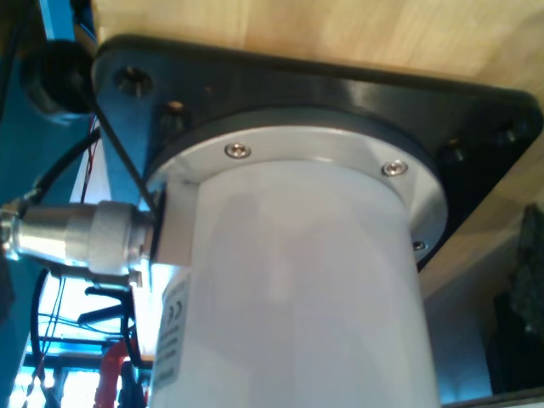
So how far away from us is the spot at [477, 131] in this picture in cm? A rough figure will do.
Answer:
17 cm
So how far away from us is the spot at [186, 362] in this picture in cm? A rough figure will do.
Answer:
14 cm
So how far away from us is the spot at [161, 377] in this picture in cm? A rough figure will do.
Answer:
15 cm
So how far away from us is the spot at [180, 54] in this picture in cm? A rough figure will do.
Answer:
15 cm
So how far away from us is the spot at [221, 255] in this picture in cm? A rough figure will do.
Answer:
15 cm
So how far away from us is the spot at [116, 234] in this picture in cm? A rough figure will do.
Answer:
17 cm
For this image, determine the depth of the spot at [403, 61]. Report lengths in cm. A rough figure will do.
Answer:
15 cm
If I drew a straight line from the spot at [221, 255] to the spot at [180, 54], how long would it be in cm? A rough figure will do.
Answer:
6 cm
